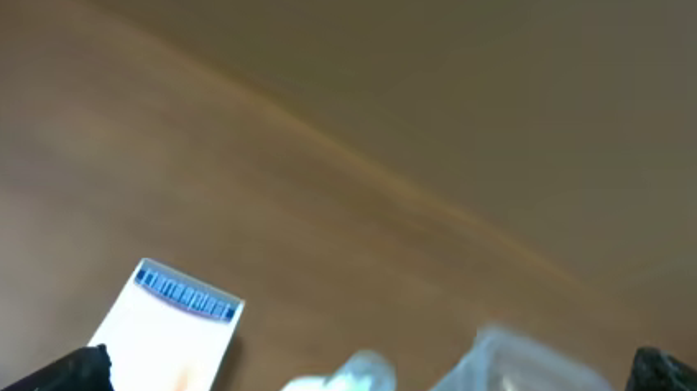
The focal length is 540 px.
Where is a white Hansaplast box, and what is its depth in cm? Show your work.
Pixel: (168, 326)
Edge pixels: (93, 340), (211, 386)
Size in pixels = √((211 - 93)² + (386 - 340)²) = 127 px
Real size ≈ 7.8 cm
Depth = focal length × real size / size in pixels = 540 × 7.8 / 127 = 33.2 cm
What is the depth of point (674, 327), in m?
0.730
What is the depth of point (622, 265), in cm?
68.5
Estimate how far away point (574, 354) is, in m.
0.594
